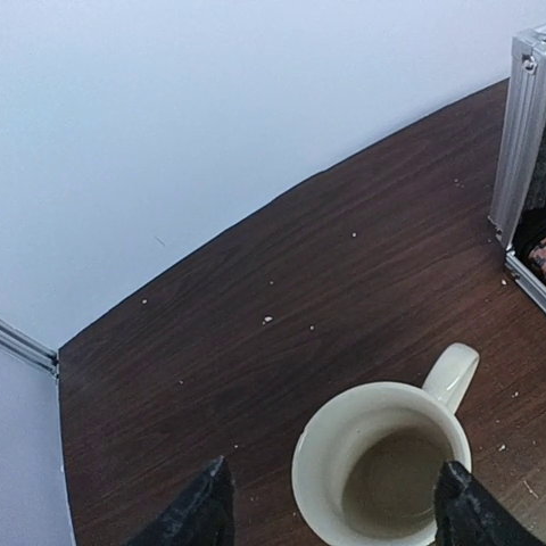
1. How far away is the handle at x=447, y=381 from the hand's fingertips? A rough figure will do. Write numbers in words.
Thirteen centimetres
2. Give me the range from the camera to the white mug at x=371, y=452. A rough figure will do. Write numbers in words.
Twenty-six centimetres
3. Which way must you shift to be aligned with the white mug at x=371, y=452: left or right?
Right
